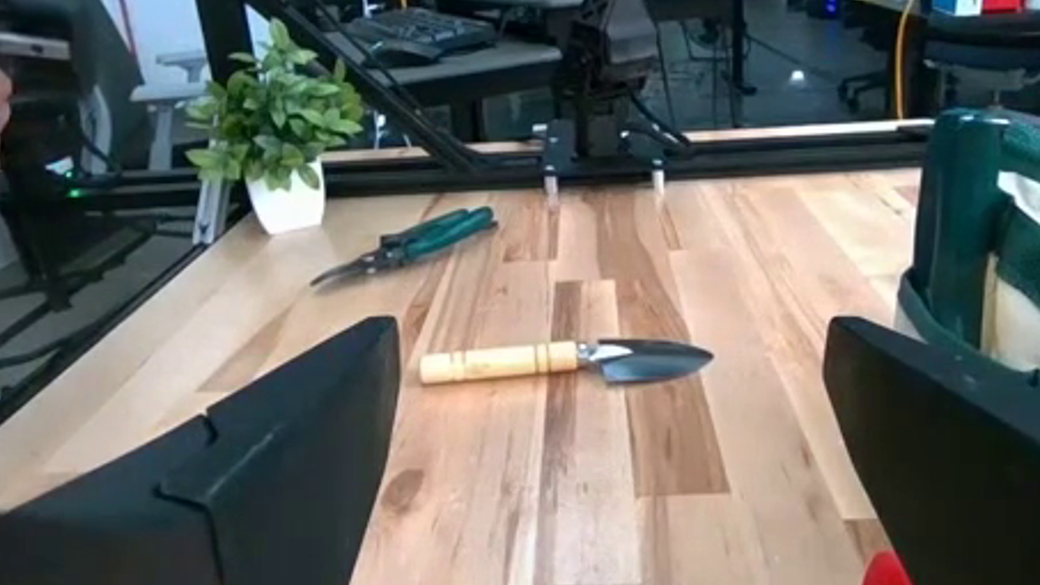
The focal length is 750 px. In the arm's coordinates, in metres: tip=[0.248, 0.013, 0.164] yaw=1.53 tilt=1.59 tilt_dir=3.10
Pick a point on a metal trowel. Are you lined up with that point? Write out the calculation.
Metal trowel: at (630, 361)
Where the gripper would land if lowered straight down: below the picture
Error right in the picture ≈ 0.018 m
Error up in the picture ≈ 0.287 m
Picture right, in the arm's axes = (cos(yaw), sin(yaw)) = (cos(1.53), sin(1.53)) = (0.041, 0.999)
Picture up, in the arm's axes = (-sin(yaw), cos(yaw)) = (-0.999, 0.041)
Move = error right × picture right + error up × picture up = 0.018 × (0.041, 0.999) + 0.287 × (-0.999, 0.041) = (-0.286, 0.030) m
Goal = tip + move = (0.248, 0.013) + (-0.286, 0.030) = (-0.038, 0.043) m
Length of the move = √((-0.286)² + 0.030²) = 0.288 m
Lined up (within 0.02 m)? 0.288 ≥ 0.02, so no
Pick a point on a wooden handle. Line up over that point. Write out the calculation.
Wooden handle: at (524, 361)
Where the gripper would land if lowered straight down: below the picture
Error right in the picture ≈ -0.043 m
Error up in the picture ≈ 0.283 m
Picture right, in the arm's axes = (cos(yaw), sin(yaw)) = (cos(1.53), sin(1.53)) = (0.041, 0.999)
Picture up, in the arm's axes = (-sin(yaw), cos(yaw)) = (-0.999, 0.041)
Move = error right × picture right + error up × picture up = -0.043 × (0.041, 0.999) + 0.283 × (-0.999, 0.041) = (-0.284, -0.031) m
Goal = tip + move = (0.248, 0.013) + (-0.284, -0.031) = (-0.036, -0.018) m
Length of the move = √((-0.284)² + (-0.031)²) = 0.286 m
Lined up before the move (within 0.02 m)? 0.286 ≥ 0.02, so no
